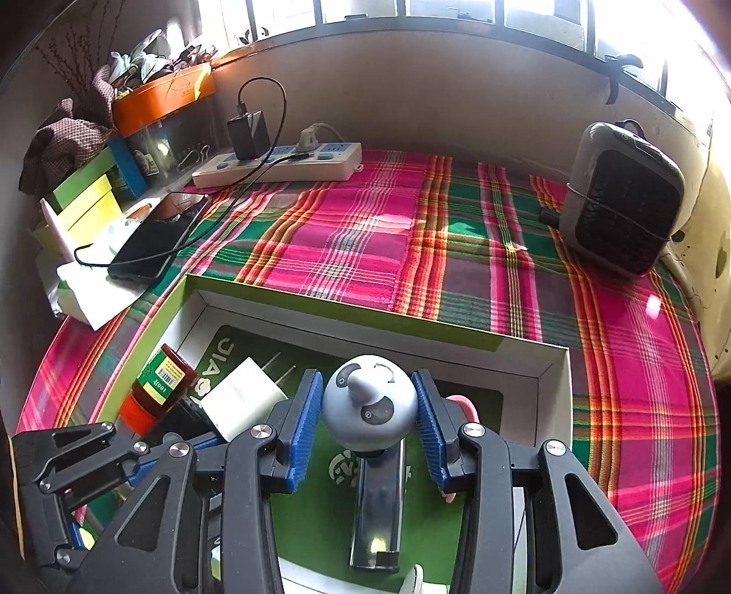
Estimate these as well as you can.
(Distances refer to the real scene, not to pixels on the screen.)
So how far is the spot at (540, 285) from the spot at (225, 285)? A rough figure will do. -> Close to 23cm.
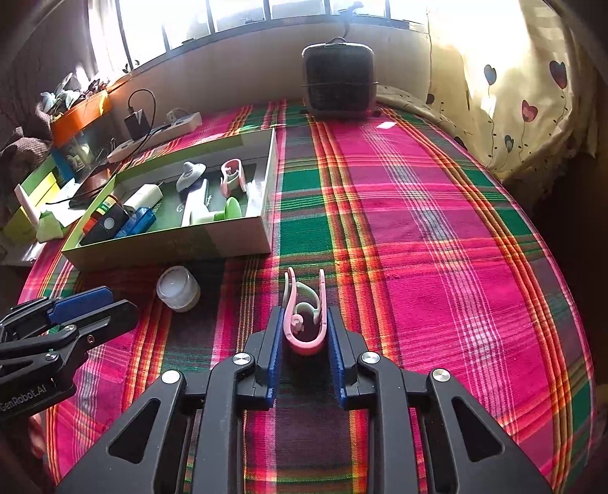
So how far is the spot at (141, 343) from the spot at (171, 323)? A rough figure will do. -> Close to 3cm.
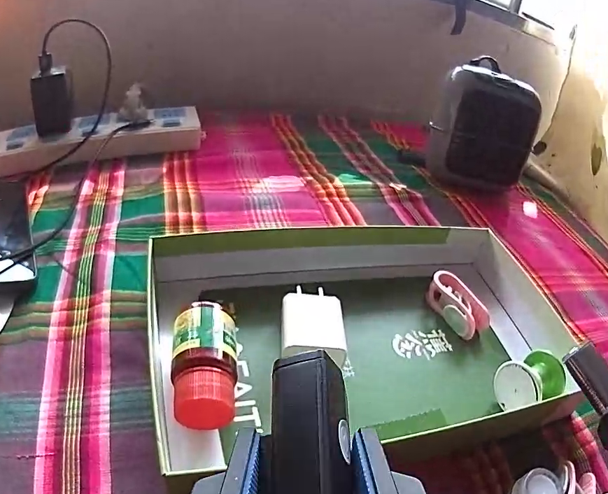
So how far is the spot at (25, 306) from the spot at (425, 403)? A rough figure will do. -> Close to 24cm.
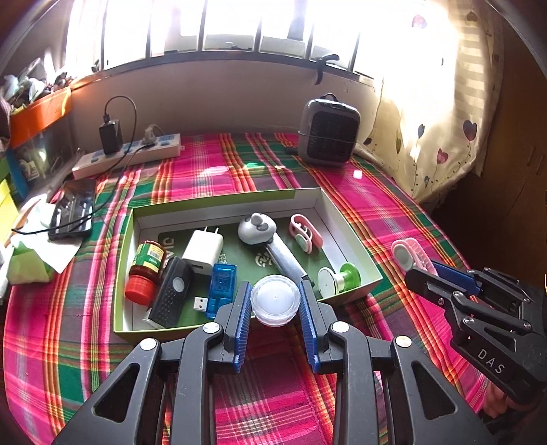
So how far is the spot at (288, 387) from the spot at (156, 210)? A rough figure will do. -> Close to 22cm.
